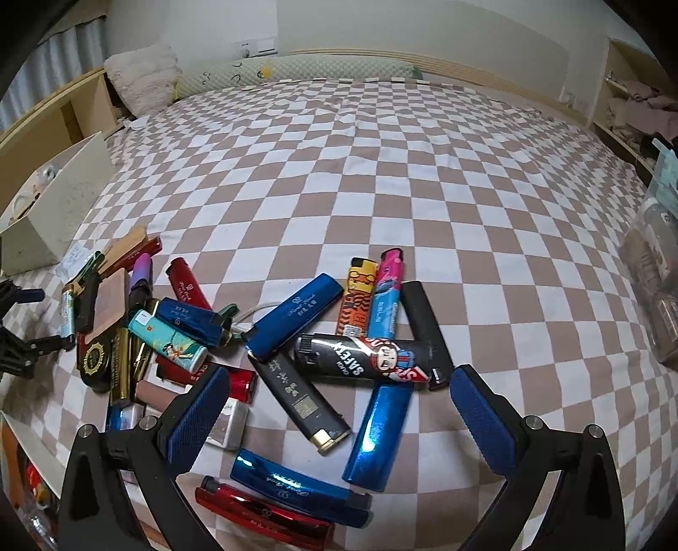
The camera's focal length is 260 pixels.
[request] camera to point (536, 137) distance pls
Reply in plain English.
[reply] Point (536, 137) sits about 0.42 metres away.
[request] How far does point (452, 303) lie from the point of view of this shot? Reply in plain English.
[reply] It's about 0.19 metres away.
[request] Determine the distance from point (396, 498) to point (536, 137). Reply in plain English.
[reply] Somewhere around 0.73 metres.
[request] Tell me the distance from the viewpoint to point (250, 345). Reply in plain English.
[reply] Point (250, 345) sits about 0.15 metres away.
